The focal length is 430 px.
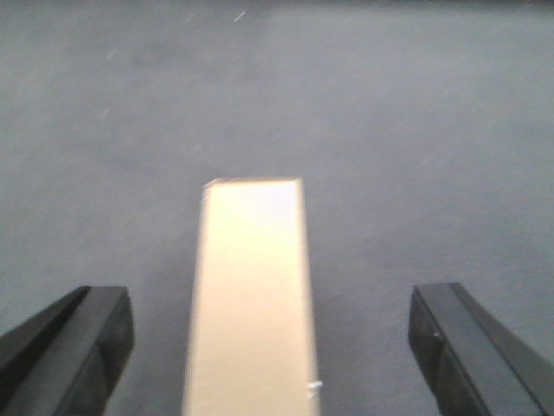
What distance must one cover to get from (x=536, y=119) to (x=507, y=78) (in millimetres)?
72

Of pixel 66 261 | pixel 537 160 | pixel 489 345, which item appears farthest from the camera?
pixel 537 160

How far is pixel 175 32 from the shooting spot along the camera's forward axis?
23.31 inches

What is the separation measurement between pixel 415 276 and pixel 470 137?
193 millimetres

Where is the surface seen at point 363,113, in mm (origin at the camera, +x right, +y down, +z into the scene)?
(109, -89, 500)

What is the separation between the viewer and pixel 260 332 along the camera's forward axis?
0.654 feet

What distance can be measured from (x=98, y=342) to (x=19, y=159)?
43.3 cm

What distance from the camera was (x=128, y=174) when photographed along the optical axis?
44.3 centimetres

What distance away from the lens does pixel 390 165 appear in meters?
0.455

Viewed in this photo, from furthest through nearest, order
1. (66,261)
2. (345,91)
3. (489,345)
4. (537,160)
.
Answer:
(345,91) → (537,160) → (66,261) → (489,345)

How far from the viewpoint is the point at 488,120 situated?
49.7cm

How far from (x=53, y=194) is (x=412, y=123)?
1.284ft

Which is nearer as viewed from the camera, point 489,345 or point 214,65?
point 489,345

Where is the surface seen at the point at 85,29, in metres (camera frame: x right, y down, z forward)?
(-0.254, -0.223, 0.595)

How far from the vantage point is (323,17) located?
2.030ft

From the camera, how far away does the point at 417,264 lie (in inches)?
15.16

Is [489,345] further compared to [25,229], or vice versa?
[25,229]

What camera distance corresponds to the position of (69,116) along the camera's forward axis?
0.492 meters

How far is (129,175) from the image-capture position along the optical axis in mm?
442

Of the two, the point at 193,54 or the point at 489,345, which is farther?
the point at 193,54

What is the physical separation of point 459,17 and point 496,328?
0.639 m

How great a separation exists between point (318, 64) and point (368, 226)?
247 millimetres

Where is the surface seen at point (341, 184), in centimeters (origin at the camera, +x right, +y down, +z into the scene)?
(7.4, -0.7, 43.9)
